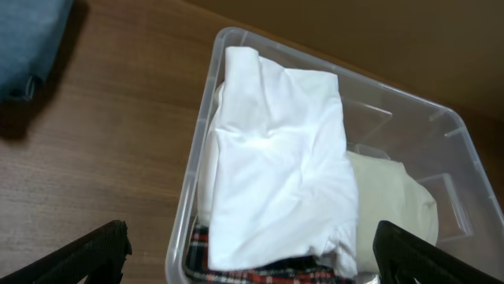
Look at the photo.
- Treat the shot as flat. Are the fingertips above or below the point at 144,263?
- above
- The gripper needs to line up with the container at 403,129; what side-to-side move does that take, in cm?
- 24.7 cm right
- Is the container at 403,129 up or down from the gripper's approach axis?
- down
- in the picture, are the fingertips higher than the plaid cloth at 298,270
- yes
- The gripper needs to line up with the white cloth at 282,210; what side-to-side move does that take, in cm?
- 2.6 cm right
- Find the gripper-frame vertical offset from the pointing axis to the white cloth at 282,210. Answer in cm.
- 7.7 cm down
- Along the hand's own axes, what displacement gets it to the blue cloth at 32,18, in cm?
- 26.7 cm left, 7.2 cm up, 27.1 cm forward
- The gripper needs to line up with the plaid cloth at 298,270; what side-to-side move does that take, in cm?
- 4.2 cm right
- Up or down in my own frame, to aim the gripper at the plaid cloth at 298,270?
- down
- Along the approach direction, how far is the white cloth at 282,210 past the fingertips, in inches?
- 4.0 in
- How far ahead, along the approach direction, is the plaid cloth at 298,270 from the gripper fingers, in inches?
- 3.4 in
